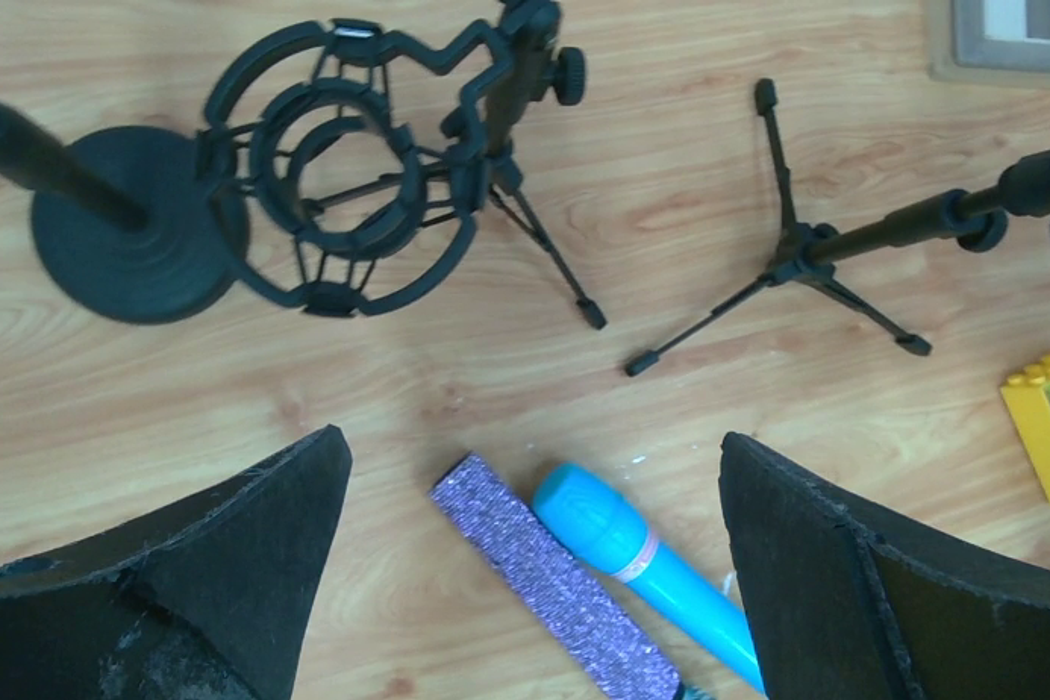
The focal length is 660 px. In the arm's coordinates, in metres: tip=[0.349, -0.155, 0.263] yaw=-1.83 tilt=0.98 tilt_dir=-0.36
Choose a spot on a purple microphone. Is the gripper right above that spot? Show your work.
Purple microphone: at (625, 662)
Spot straight below the gripper: (465, 433)
Offset right in the image ≈ 0.091 m
Offset up in the image ≈ -0.128 m
Image right, in the arm's axes = (cos(yaw), sin(yaw)) = (cos(-1.83), sin(-1.83)) = (-0.256, -0.967)
Image up, in the arm's axes = (-sin(yaw), cos(yaw)) = (0.967, -0.256)
Move = offset right × image right + offset up × image up = 0.091 × (-0.256, -0.967) + (-0.128) × (0.967, -0.256) = (-0.147, -0.055) m
Goal = tip + move = (0.349, -0.155) + (-0.147, -0.055) = (0.202, -0.210) m
Length of the move = √((-0.147)² + (-0.055)²) = 0.157 m
Lined up (within 0.02 m)? 0.157 ≥ 0.02, so no
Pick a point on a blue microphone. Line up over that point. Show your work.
Blue microphone: at (593, 521)
Spot straight below the gripper: (465, 433)
Offset right in the image ≈ 0.070 m
Offset up in the image ≈ -0.048 m
Image right, in the arm's axes = (cos(yaw), sin(yaw)) = (cos(-1.83), sin(-1.83)) = (-0.256, -0.967)
Image up, in the arm's axes = (-sin(yaw), cos(yaw)) = (0.967, -0.256)
Move = offset right × image right + offset up × image up = 0.070 × (-0.256, -0.967) + (-0.048) × (0.967, -0.256) = (-0.064, -0.055) m
Goal = tip + move = (0.349, -0.155) + (-0.064, -0.055) = (0.285, -0.210) m
Length of the move = √((-0.064)² + (-0.055)²) = 0.084 m
Lined up before moving (within 0.02 m)? 0.084 ≥ 0.02, so no
